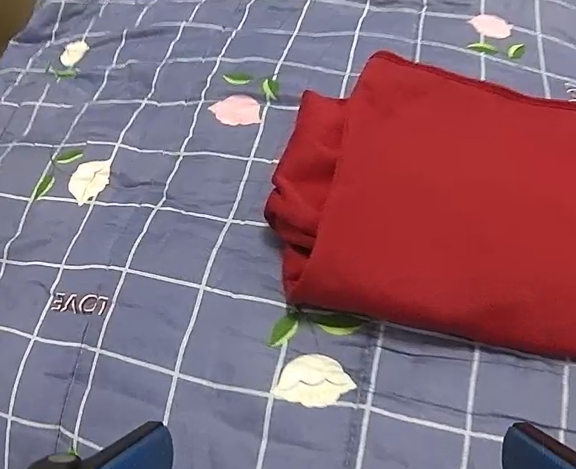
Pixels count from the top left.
From where the picture was taken, the surface at (249, 80) is about 21 inches away.
Looking at the surface at (462, 204) and the quilt at (194, 209), what sits nearer the lens is the surface at (462, 204).
Between the surface at (284, 255) and the surface at (560, 332), the one closer to the camera is the surface at (560, 332).
Measured from the camera, the surface at (497, 117) is 18 inches away.
The distance separating the quilt at (194, 209) and the surface at (560, 332) is roughly 13 inches.
